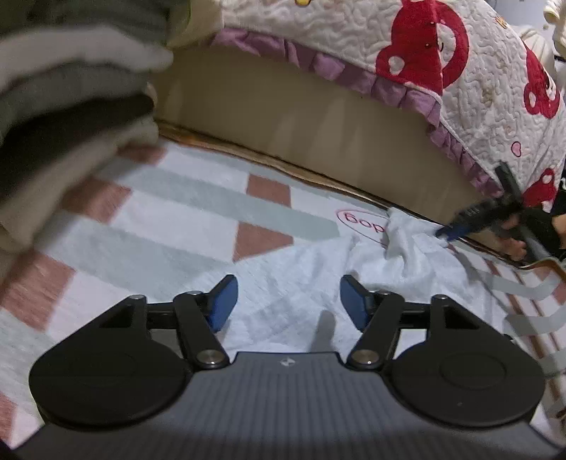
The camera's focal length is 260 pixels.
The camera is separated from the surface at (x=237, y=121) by 46.7 centimeters.
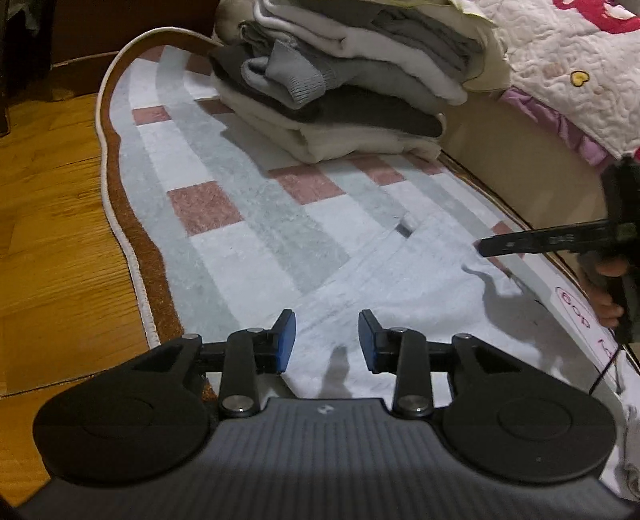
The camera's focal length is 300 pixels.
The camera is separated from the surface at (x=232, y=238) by 25.0 centimeters.
